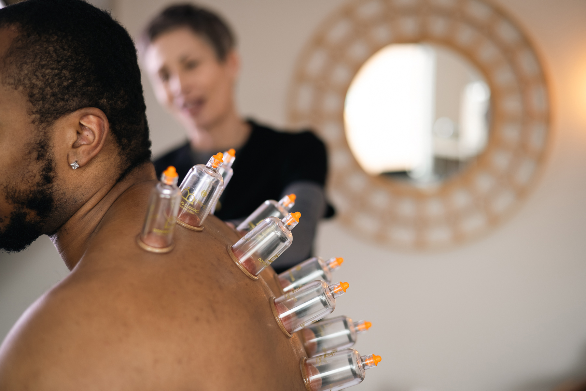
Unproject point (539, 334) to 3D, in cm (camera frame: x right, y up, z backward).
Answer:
(144, -81, -267)

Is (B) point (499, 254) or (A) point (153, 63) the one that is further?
(B) point (499, 254)

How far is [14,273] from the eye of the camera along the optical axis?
918 millimetres

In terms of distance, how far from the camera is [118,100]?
27.2 inches

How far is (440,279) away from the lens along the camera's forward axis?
2.70 meters

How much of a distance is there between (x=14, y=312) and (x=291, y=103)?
2.06 meters

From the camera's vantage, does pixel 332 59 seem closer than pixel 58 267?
No

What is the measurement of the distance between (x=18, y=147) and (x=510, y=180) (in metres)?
2.62

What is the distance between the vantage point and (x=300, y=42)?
2705mm

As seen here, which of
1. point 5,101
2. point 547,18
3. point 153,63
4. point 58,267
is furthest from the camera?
point 547,18

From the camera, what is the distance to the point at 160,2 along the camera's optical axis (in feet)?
8.77

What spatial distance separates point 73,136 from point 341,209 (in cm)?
212

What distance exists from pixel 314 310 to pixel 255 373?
0.16 meters

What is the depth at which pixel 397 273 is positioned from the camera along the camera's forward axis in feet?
8.90

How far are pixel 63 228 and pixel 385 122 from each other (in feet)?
7.33

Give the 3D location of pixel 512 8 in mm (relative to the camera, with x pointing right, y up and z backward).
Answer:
(1256, 1064, -2609)

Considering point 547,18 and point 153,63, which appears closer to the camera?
point 153,63

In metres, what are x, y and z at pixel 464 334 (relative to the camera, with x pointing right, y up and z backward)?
(1.01, -0.81, -2.68)

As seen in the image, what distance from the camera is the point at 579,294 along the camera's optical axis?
2.65 metres

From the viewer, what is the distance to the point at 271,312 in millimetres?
655

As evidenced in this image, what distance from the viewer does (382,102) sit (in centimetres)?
269

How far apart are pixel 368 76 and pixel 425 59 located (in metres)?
0.34

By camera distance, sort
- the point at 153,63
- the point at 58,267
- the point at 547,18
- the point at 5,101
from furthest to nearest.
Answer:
1. the point at 547,18
2. the point at 153,63
3. the point at 58,267
4. the point at 5,101
